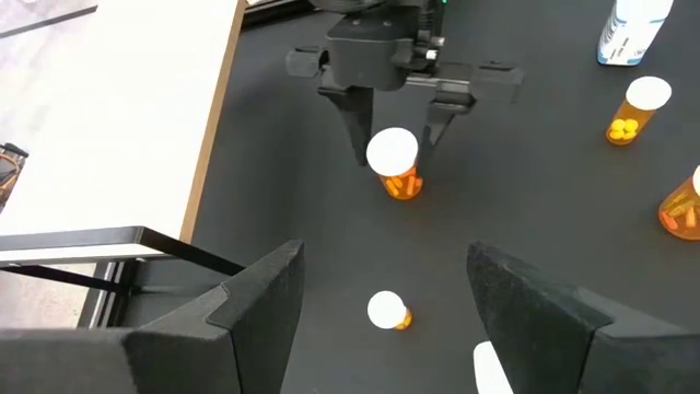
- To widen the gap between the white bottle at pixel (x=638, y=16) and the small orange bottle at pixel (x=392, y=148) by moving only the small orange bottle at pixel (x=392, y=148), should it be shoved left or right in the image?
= left
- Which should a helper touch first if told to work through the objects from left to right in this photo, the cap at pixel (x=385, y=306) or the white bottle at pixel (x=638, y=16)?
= the cap
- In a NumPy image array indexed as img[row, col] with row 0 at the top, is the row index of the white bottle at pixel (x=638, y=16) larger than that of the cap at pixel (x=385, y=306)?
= no
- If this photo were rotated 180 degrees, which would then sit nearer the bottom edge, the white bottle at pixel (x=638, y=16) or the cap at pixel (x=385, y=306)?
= the white bottle
